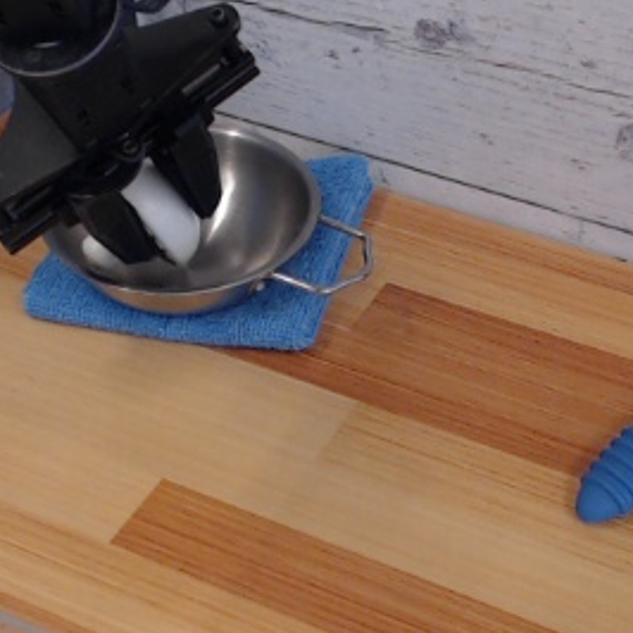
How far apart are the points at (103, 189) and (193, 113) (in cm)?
3.7
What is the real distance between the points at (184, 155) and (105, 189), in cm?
2.8
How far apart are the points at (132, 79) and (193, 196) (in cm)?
7.0
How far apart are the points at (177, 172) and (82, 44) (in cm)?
9.3
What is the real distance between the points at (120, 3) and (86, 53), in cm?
1.8
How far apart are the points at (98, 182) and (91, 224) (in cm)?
1.4
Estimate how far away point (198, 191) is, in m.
0.49
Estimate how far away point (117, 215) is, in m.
0.47
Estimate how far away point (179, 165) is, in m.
0.47
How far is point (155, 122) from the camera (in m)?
0.46
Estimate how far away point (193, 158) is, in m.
0.47
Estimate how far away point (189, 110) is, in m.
0.46
